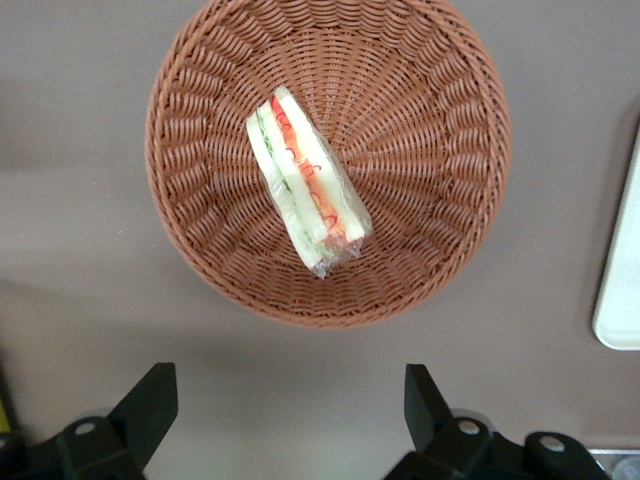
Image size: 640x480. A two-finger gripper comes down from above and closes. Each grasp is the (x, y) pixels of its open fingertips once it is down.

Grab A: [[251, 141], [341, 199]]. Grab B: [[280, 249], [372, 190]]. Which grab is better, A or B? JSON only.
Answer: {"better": "B", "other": "finger_hits_object"}

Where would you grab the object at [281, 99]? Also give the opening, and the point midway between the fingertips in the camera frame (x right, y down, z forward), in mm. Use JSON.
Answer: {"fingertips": [[256, 200], [341, 139]], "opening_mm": 78, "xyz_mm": [-19, -55, 288]}

